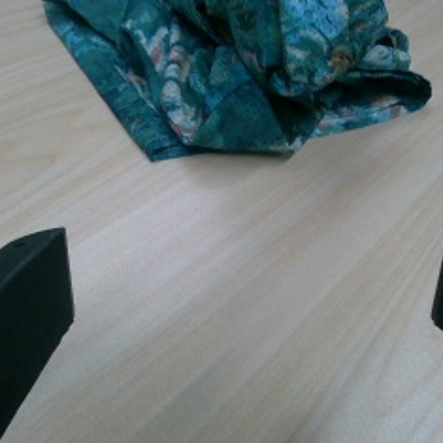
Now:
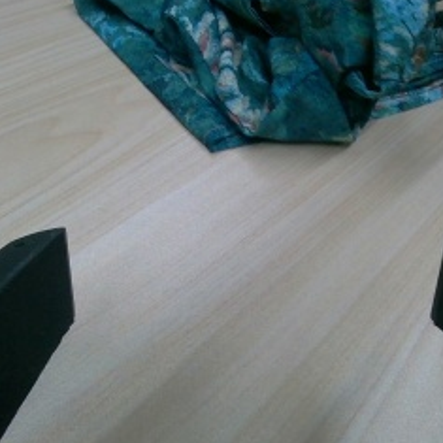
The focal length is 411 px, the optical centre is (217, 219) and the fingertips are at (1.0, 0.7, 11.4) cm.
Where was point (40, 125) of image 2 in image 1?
out of view
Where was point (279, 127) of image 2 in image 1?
[215, 136]
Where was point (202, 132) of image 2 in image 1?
[144, 141]
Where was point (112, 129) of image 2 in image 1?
[66, 153]
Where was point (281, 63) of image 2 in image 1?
[216, 74]
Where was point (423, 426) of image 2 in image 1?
out of view
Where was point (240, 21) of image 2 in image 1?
[192, 30]
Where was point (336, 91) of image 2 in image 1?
[269, 100]
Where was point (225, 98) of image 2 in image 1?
[167, 109]
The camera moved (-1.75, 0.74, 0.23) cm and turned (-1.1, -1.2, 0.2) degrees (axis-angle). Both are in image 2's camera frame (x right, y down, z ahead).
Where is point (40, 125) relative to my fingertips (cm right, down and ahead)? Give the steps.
Match in image 1: out of view, so can't triangulate
Estimated depth: about 19.0 cm
Right of the camera = (x - centre x) * depth / focal length = (40 - 217) * 19.0 / 411 = -8.2 cm
Down from the camera = (y - centre y) * depth / focal length = (125 - 219) * 19.0 / 411 = -4.3 cm
Offset = (right, down, depth) - fingertips = (-8.2, -4.3, 19.0) - (1.0, 0.7, 11.4) = (-9.2, -5.0, 7.6) cm
Would closing now pinch that exact spot? no
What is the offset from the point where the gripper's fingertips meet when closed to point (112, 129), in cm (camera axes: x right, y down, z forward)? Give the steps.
Match in image 1: (66, 153)
Lens distortion: small
Corrected for the turn = (66, 153) rotated by (1.1, 1.2, -0.2) degrees = (75, 146)
Shift in x = 75 - 112 = -37 px
Pixels from centre = 75 - 217 = -142 px
Depth = (focal length * move right - pixels from centre * move ahead) / shift = (411 * (-1.75) - (-142) * 0.23) / (-37) = (-719.25 - (-32.66)) / (-37) = -686.59 / (-37) = 18.6 cm
Right of the camera = (x - centre x) * depth / focal length = (112 - 217) * 18.6 / 411 = -4.8 cm
Down from the camera = (y - centre y) * depth / focal length = (129 - 219) * 18.6 / 411 = -4.1 cm
Offset = (right, down, depth) - fingertips = (-4.8, -4.1, 18.6) - (1.0, 0.7, 11.4) = (-5.8, -4.8, 7.2) cm
Would closing now pinch that exact spot? no
